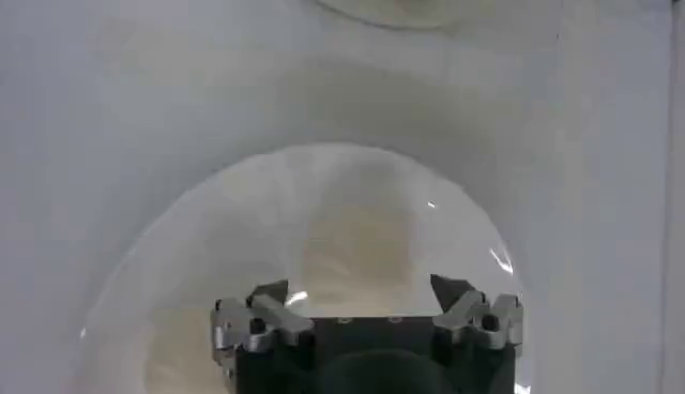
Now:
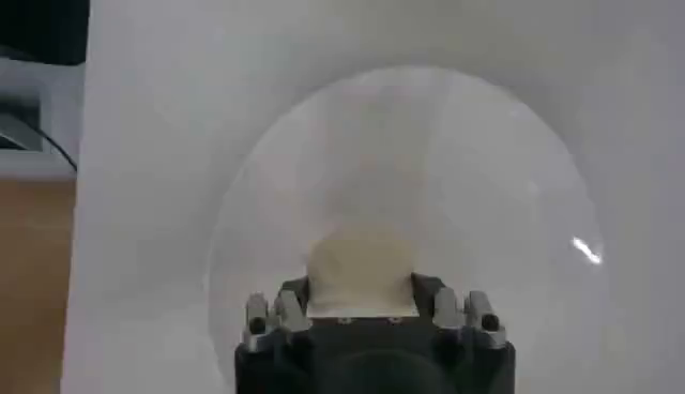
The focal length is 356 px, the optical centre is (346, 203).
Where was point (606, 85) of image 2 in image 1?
[546, 152]
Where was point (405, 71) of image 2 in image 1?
[327, 144]
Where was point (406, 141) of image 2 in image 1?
[328, 221]
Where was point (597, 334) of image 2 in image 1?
out of view
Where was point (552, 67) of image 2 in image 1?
[491, 135]
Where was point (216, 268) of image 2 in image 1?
[95, 379]
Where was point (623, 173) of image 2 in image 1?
[565, 244]
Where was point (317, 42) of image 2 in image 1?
[228, 111]
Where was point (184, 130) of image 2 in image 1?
[61, 214]
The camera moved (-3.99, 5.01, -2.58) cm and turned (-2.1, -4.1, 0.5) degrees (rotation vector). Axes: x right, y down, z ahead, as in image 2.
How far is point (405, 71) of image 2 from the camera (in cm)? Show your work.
Match in image 1: (327, 144)
Lens distortion: small
Corrected for the turn = (327, 144) rotated by (2.1, 4.1, -0.5) degrees = (352, 131)
Parallax in y = 131 - 71 = 60 px
Pixels from centre = 131 - 203 = -72 px
Depth = (focal length * move down - pixels from centre * move ahead) / parallax = (356 * 5.01 - (-72) * (-2.58)) / 60 = (1783.56 - 185.76) / 60 = 1597.8 / 60 = 26.6 cm
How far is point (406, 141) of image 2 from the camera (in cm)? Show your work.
Match in image 1: (328, 221)
Lens distortion: small
Corrected for the turn = (328, 221) rotated by (2.1, 4.1, -0.5) degrees = (354, 208)
Parallax in y = 208 - 141 = 67 px
Pixels from centre = 208 - 203 = 5 px
Depth = (focal length * move down - pixels from centre * move ahead) / parallax = (356 * 5.01 - 5 * (-2.58)) / 67 = (1783.56 - (-12.9)) / 67 = 1796.46 / 67 = 26.8 cm
